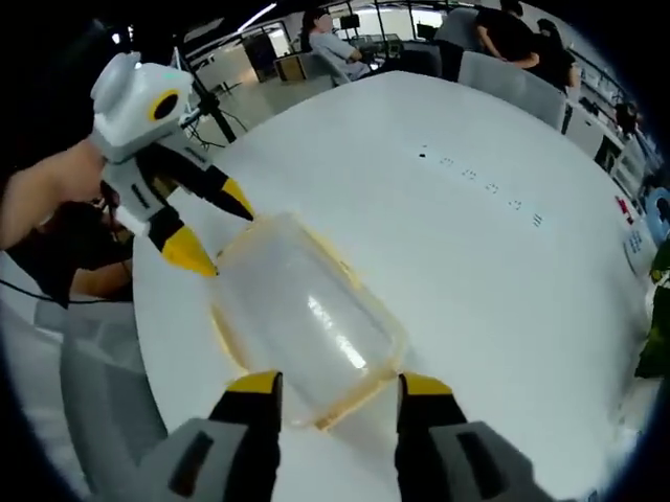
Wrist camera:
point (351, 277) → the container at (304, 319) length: 6.7 centimetres
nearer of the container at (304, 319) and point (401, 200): the container at (304, 319)
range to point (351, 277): 23.5 centimetres
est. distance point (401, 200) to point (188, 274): 33.9 centimetres
